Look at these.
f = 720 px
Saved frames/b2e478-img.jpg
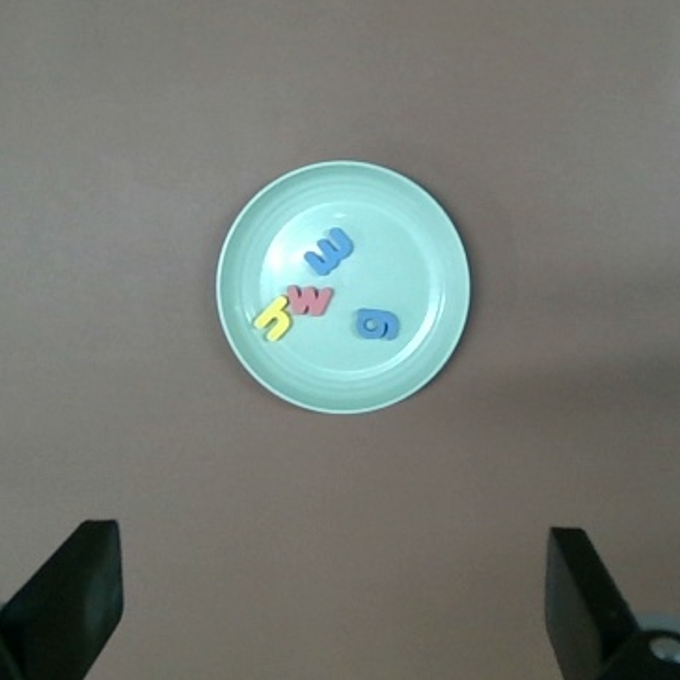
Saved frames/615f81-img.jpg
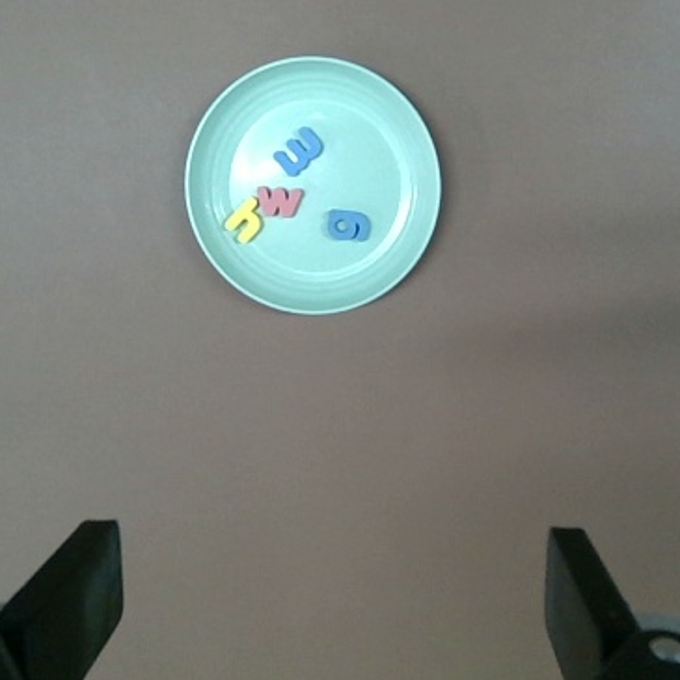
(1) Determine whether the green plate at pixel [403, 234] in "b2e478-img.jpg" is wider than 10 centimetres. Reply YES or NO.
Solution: YES
